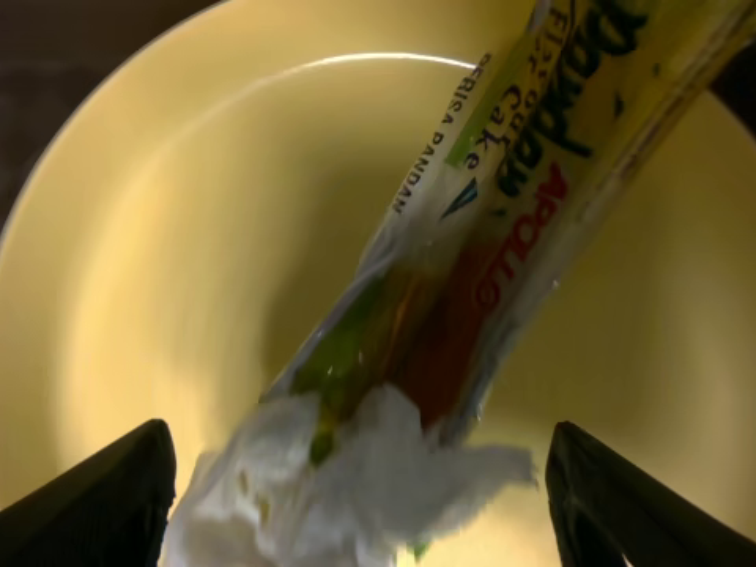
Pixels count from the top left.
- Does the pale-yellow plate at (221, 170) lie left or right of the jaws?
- Left.
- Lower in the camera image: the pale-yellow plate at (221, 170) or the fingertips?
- The fingertips.
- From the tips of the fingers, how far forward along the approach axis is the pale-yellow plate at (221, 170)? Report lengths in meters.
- Approximately 0.059 m.
